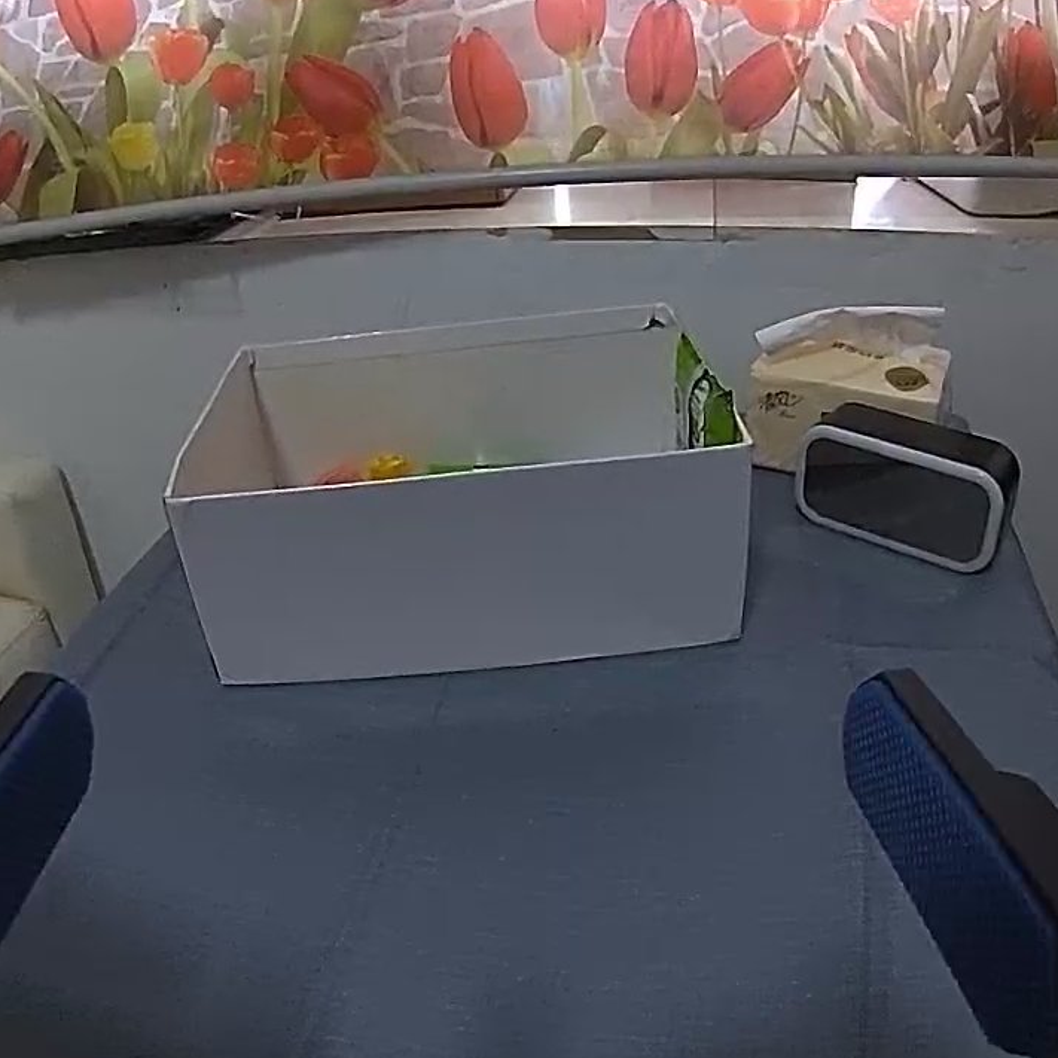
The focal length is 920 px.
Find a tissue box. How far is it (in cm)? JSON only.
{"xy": [792, 387], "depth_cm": 57.8}
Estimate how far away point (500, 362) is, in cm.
60.6
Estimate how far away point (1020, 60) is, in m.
0.615
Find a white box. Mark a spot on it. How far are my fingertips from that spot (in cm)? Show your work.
Where the fingertips would meet: pixel (465, 670), depth ≈ 12.9 cm
White box: pixel (594, 534), depth ≈ 43.0 cm
Forward = object depth − fingertip depth = 43.0 − 12.9 = 30.1 cm
Right of the fingertips ≈ 6.4 cm
Down from the fingertips ≈ 1.9 cm
Total distance = √(forward² + right² + down²) = √(30.1² + 6.4² + 1.9²) = 30.8 cm
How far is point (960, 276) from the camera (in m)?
0.681
